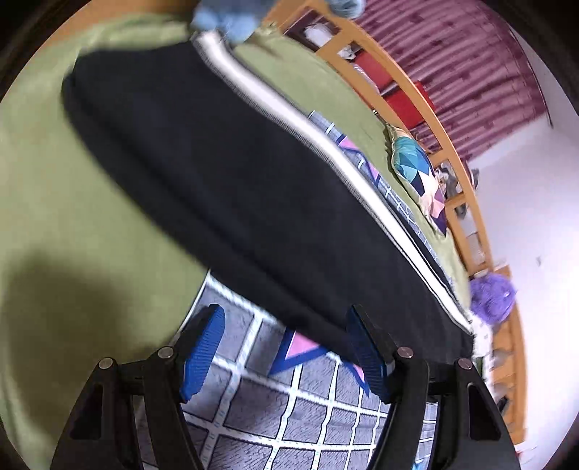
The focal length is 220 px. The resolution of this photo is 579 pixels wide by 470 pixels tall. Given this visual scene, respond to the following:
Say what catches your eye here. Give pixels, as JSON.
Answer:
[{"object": "purple plush", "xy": [492, 297]}, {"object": "green sheet", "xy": [72, 217]}]

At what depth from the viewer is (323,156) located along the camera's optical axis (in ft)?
0.806

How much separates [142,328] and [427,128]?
8.416 ft

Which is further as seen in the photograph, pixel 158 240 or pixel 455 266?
pixel 455 266

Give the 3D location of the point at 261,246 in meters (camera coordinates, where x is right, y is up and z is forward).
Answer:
(-0.017, 0.003, 0.148)

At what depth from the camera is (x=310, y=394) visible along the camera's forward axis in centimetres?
13.2

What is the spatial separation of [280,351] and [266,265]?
57 mm

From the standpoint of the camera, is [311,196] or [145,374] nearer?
[145,374]

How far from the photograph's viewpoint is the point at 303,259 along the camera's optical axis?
169 mm

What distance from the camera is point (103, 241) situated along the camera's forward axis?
86mm

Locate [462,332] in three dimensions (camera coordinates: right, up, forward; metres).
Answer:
(0.526, -0.242, 0.478)

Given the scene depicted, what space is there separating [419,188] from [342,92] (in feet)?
1.305

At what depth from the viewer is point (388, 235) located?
0.961 ft

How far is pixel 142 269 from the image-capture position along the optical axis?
0.316 feet

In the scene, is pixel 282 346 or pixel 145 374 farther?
pixel 282 346

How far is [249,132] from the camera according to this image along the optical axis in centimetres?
18.2

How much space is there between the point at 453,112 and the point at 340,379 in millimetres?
2563

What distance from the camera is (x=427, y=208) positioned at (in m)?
0.626
